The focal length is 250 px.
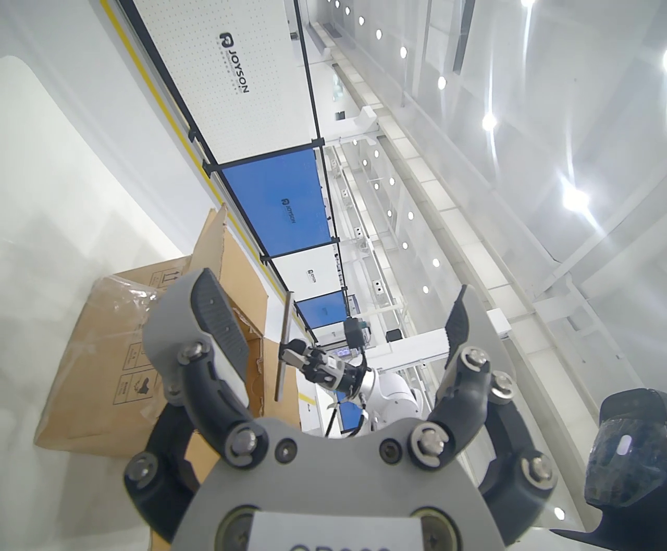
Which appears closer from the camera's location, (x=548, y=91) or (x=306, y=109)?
(x=306, y=109)

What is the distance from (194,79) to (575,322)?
5.903 m

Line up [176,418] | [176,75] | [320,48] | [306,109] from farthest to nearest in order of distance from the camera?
[320,48], [306,109], [176,75], [176,418]

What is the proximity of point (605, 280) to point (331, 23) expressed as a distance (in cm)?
1075.7

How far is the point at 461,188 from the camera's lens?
18.220ft

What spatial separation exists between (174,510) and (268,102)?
2.537 meters

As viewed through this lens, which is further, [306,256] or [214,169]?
[306,256]

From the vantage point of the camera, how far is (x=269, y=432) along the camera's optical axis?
6.3cm

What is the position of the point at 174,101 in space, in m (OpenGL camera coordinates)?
(-1.352, 1.427, -1.941)

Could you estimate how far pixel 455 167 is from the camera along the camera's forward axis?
553.3 centimetres

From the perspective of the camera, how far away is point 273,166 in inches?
97.53

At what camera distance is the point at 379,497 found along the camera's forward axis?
52mm

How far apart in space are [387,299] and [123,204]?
264.85 inches

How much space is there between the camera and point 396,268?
7.256 metres

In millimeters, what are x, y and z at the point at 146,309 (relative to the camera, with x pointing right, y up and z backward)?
(-256, -44, -321)

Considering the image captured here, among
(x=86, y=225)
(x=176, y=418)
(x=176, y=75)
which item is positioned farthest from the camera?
(x=176, y=75)

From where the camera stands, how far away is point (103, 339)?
30.0cm

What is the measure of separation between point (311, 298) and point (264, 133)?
288.3 cm

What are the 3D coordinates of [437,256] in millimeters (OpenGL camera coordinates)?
(2495, 490, -6326)

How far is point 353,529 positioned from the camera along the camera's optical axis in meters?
0.046

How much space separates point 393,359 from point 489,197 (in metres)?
4.014

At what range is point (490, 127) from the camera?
4.520m

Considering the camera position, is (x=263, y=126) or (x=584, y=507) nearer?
(x=263, y=126)
